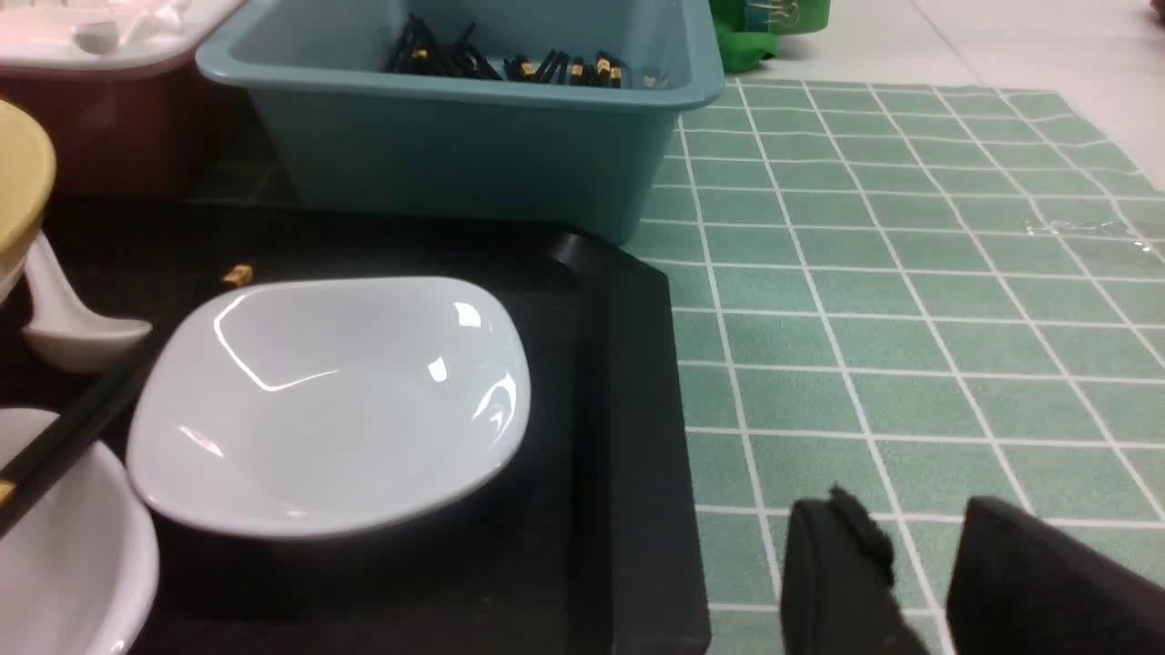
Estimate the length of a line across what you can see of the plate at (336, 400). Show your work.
True size ≈ 12.3 cm
Edges: (133, 418), (530, 400)
Apparent size = √((530 − 133)² + (418 − 400)²) = 397 px
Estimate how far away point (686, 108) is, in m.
0.354
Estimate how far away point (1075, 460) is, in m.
0.323
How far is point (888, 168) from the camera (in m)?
0.528
